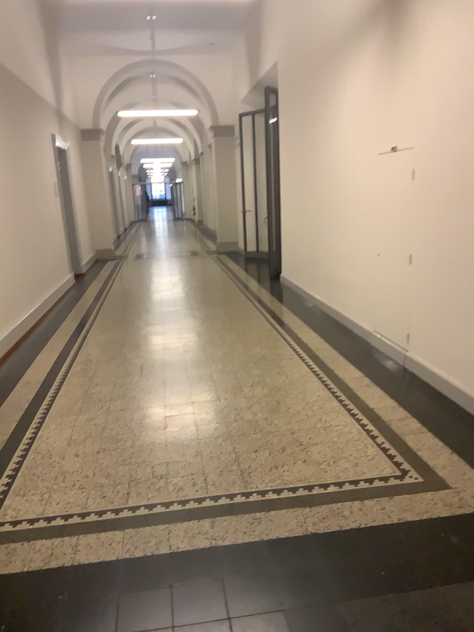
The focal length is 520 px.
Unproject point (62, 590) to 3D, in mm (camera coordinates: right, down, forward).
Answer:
(-672, 1084, 2023)

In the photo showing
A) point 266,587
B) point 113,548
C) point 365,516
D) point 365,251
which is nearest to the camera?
point 266,587

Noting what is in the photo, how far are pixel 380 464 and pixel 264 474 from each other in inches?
25.1

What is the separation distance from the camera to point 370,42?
457 centimetres

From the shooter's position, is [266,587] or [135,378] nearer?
[266,587]

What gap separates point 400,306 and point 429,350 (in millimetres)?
553

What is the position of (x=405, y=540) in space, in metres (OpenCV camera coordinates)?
(0.72, 0.98, 2.23)

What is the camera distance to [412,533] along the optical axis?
2.27 meters

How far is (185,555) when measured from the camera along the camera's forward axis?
218 cm

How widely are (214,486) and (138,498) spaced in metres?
0.39

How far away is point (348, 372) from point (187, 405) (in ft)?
4.45

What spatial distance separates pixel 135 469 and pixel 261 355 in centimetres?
203

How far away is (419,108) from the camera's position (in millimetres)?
3832

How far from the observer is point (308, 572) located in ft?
6.77

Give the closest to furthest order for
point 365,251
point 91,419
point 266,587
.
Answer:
point 266,587 < point 91,419 < point 365,251

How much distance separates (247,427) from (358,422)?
72cm

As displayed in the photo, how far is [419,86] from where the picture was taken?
3809 millimetres

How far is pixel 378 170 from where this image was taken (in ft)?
15.1

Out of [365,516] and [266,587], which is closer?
[266,587]

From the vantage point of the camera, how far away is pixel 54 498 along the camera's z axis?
265 centimetres

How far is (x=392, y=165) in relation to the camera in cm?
434

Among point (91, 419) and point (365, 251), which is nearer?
point (91, 419)

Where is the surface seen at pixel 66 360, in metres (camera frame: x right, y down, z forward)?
(-1.55, 0.47, 4.80)
